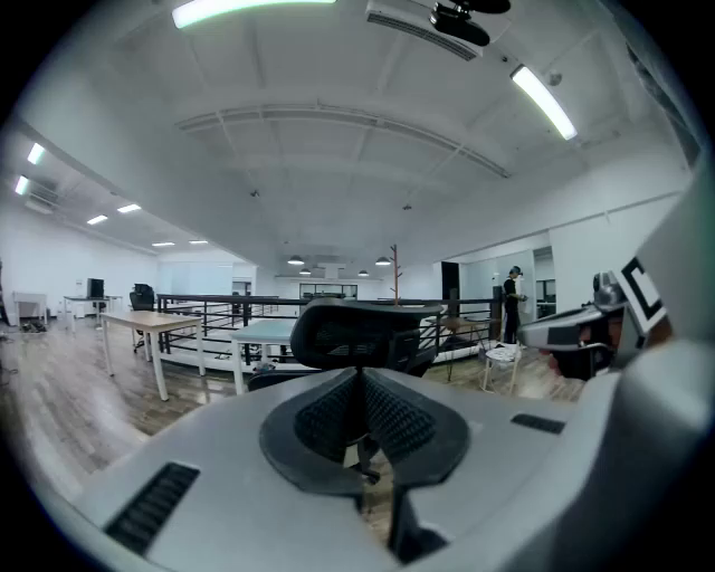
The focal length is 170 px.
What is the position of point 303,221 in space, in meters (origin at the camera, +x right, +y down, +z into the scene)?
(-1.800, -2.153, 5.353)

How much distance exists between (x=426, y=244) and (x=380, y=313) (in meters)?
5.940

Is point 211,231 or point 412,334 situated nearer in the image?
point 412,334

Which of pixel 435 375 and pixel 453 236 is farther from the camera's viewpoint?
pixel 453 236

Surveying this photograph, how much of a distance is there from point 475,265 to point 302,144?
664.5 cm

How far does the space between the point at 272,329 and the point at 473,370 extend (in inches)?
112.96

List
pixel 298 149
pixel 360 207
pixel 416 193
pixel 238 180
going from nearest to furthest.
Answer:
pixel 298 149
pixel 238 180
pixel 416 193
pixel 360 207

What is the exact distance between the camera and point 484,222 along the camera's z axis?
3315 mm

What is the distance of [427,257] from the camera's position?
17.934 ft

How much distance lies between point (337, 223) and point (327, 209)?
0.891 meters

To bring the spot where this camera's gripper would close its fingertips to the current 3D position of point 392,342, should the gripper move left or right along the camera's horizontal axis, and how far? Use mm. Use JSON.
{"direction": "right", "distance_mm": 56}

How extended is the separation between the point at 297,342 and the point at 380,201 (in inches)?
188.34

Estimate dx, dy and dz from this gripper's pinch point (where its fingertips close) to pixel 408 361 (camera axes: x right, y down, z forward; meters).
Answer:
(0.093, 0.095, 0.196)

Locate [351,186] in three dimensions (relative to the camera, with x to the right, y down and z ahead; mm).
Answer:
(-132, -2422, 3755)

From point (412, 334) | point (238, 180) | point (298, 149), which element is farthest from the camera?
point (238, 180)

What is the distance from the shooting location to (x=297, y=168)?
10.128 ft

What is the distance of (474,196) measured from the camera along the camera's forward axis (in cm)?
344.3

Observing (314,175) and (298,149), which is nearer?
(298,149)

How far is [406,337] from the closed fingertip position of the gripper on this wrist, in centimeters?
20.2

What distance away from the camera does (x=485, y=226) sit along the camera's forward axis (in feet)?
10.821

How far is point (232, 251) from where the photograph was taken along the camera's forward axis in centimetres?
403.2

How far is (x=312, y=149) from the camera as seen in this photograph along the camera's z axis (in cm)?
262.6

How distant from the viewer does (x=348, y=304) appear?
10.67 inches

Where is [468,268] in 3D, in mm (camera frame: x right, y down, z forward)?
(4428, -669, 5971)

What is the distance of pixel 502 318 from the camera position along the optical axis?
304.6cm

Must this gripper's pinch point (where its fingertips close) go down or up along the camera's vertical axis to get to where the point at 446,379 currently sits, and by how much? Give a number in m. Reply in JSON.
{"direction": "down", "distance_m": 1.256}

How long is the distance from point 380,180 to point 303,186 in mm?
1856
